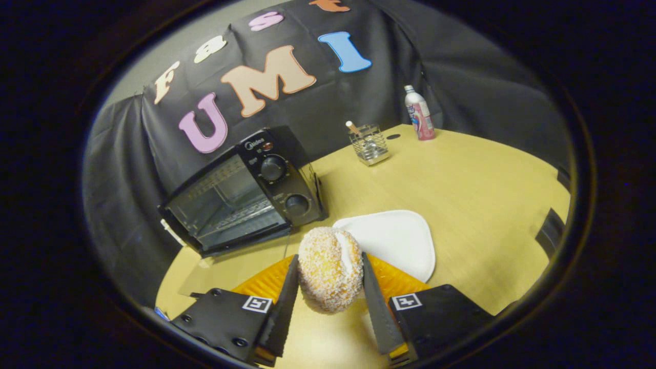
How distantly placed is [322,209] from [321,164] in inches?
13.96

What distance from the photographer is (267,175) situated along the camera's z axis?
0.223m

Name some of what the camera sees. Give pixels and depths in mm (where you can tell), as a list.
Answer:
- orange plate (394,279): 90 mm
- white plate (394,238): 202 mm
- sugar-crusted cream bun (329,277): 102 mm
- toaster oven (243,191)

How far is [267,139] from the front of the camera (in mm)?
211

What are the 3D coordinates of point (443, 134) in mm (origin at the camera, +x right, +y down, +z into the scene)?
(385, -226, 453)

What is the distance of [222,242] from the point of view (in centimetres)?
30.0

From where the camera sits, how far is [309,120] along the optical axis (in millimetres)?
652

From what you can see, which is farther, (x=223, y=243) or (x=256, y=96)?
(x=256, y=96)

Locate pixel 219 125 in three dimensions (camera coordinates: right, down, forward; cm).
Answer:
(-53.4, -35.8, 60.2)

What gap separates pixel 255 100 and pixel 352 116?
0.438 meters

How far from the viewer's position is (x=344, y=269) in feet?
0.355

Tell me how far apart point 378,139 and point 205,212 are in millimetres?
518

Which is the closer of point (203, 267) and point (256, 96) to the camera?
point (203, 267)

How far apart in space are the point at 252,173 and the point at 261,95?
0.584 meters

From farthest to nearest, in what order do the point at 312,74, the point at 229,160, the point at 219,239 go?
the point at 312,74
the point at 219,239
the point at 229,160

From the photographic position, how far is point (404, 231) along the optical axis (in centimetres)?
20.5

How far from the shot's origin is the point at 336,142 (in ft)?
2.339

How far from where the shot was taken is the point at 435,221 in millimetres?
202
